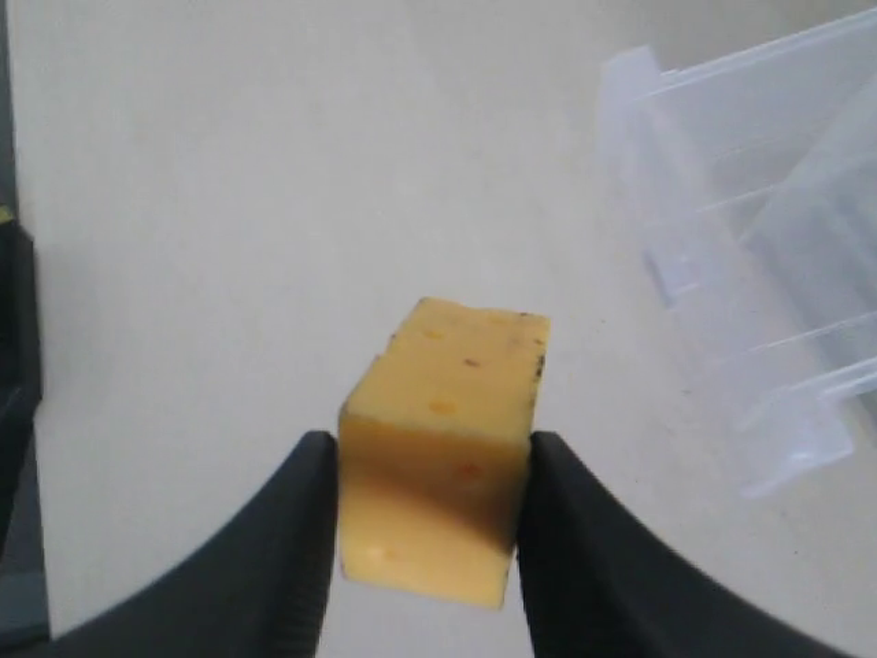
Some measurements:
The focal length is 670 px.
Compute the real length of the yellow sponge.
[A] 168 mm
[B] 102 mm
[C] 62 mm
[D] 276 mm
C
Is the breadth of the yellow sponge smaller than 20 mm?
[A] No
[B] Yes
A
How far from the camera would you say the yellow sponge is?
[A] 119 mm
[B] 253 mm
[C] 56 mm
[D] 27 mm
A
